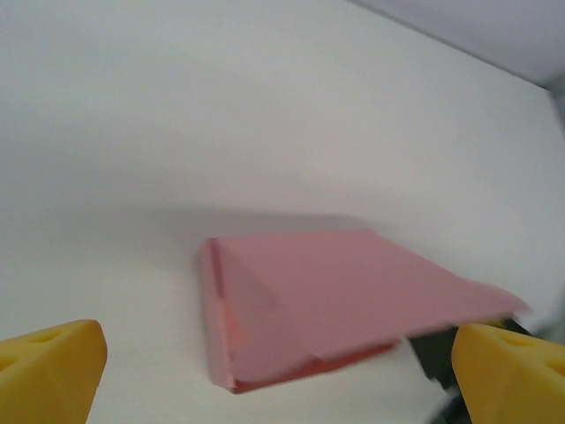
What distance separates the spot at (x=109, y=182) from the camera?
267 millimetres from the camera.

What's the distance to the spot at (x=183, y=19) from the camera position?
349 millimetres, roughly.

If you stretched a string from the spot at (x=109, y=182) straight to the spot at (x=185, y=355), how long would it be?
Around 143 millimetres, point to point.

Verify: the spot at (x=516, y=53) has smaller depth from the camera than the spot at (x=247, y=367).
no

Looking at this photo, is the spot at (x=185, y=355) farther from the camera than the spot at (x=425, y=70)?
no

